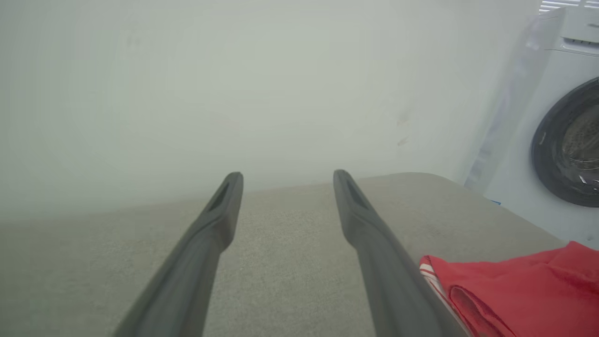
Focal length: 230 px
<question>Any idea how far the spot at (261, 152) is from the spot at (400, 16)? Measure in mm. Digits only.</question>
<answer>520</answer>
<question>How much is the distance from the spot at (317, 107) to the spot at (476, 258)? Measure in mm. Digits only.</question>
<answer>459</answer>
<question>the spot at (476, 258) or the spot at (128, 69) nearer to camera</question>
<answer>spot at (476, 258)</answer>
<question>When you look at this photo, can you tell me which of the two, the spot at (261, 152) or the spot at (244, 72), is positioned farther away from the camera that took it?</question>
<answer>spot at (261, 152)</answer>
<question>How far is the spot at (244, 72) away from the spot at (290, 312)? Measure in mm. Digits only.</question>
<answer>466</answer>
<question>Guess how far the spot at (400, 16) is from the lens. Measure in mm. Digits only.</question>
<answer>611</answer>
